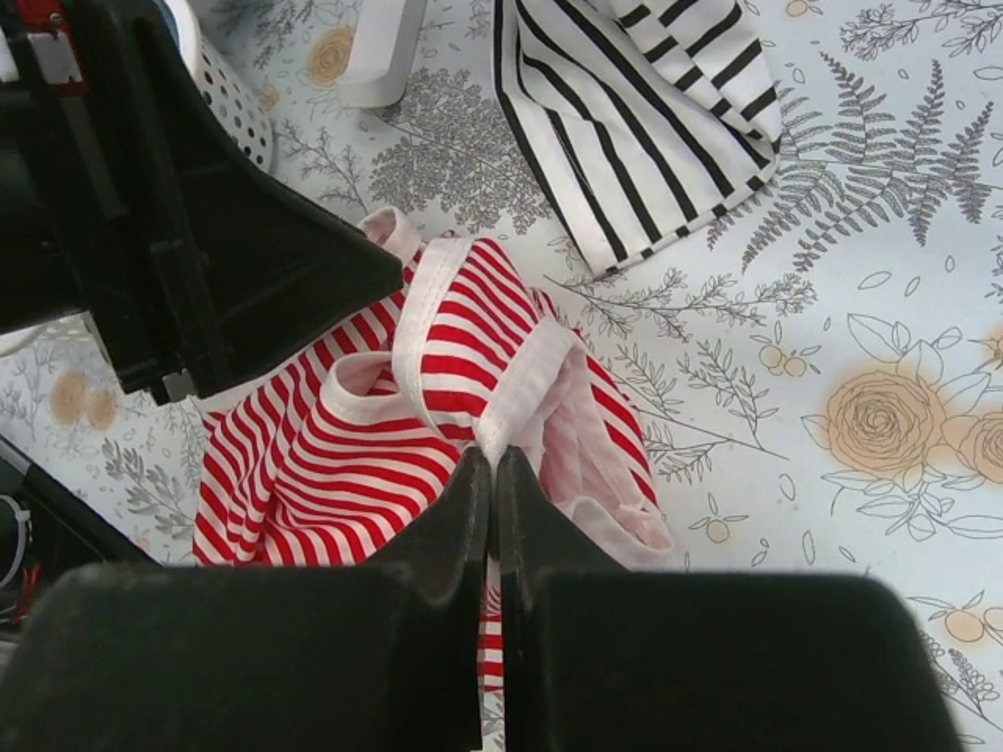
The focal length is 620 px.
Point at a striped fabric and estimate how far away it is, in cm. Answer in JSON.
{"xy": [643, 110], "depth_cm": 28.5}
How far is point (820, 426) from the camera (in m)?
0.249
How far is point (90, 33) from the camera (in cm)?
12.7
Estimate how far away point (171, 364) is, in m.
0.166
